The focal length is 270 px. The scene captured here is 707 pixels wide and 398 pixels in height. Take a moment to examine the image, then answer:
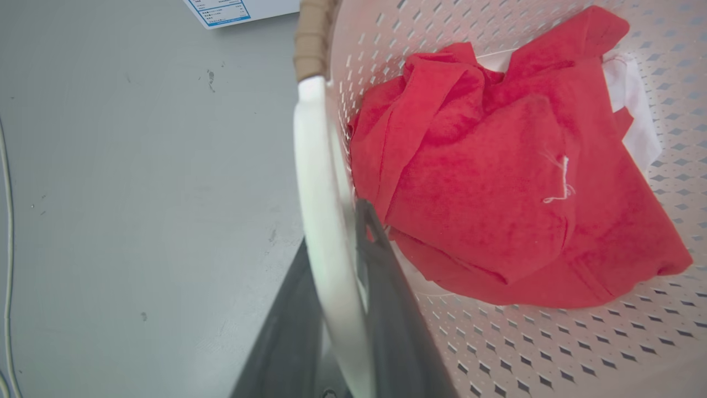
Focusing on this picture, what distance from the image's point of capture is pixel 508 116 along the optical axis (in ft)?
0.67

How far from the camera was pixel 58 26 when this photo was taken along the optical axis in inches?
18.64
